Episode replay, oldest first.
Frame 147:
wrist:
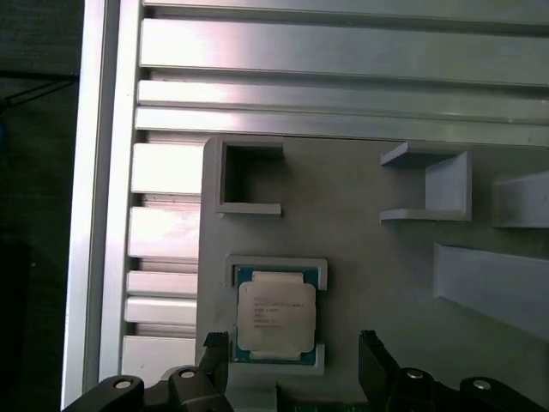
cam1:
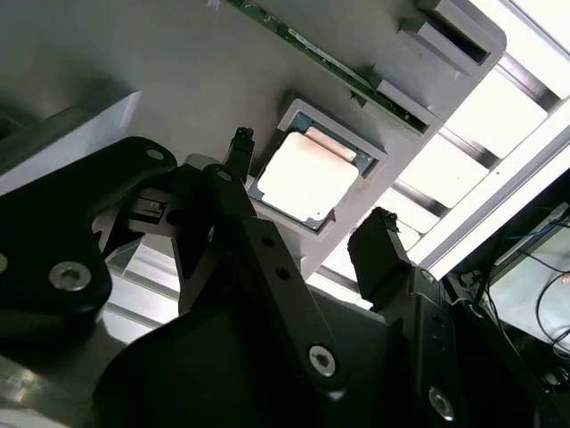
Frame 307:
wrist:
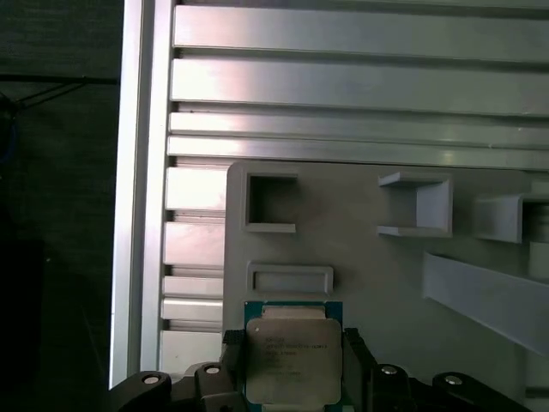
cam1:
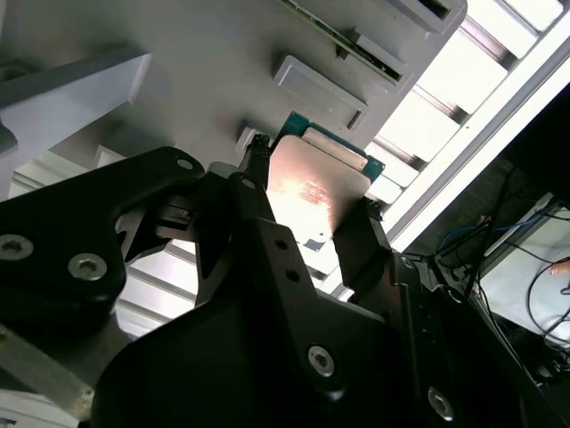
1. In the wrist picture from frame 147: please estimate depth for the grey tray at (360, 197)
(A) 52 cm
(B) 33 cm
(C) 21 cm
C
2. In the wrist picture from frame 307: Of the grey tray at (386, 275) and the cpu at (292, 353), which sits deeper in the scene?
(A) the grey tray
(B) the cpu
A
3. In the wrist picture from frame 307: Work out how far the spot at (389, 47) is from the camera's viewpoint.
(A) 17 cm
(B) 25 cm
B
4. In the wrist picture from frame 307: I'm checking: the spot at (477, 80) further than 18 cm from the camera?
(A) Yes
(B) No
A
